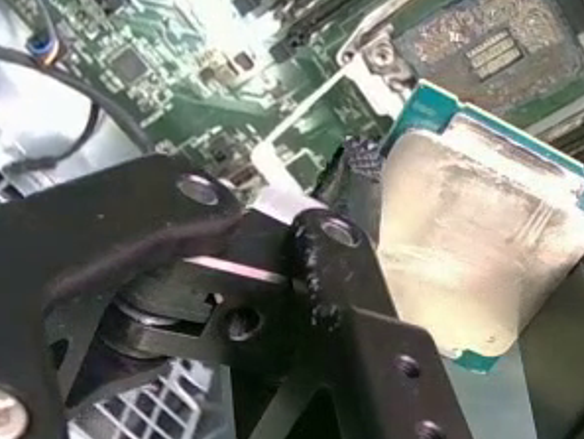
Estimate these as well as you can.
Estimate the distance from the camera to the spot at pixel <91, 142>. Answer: 35.8 centimeters
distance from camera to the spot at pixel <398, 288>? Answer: 15.1 centimeters
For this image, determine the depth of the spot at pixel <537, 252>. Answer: 14.3 centimeters
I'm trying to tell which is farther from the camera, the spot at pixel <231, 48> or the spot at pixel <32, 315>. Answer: the spot at pixel <231, 48>
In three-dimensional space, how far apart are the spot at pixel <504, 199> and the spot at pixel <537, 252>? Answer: 1.3 centimeters
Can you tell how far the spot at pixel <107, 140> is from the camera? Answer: 35.6 centimeters
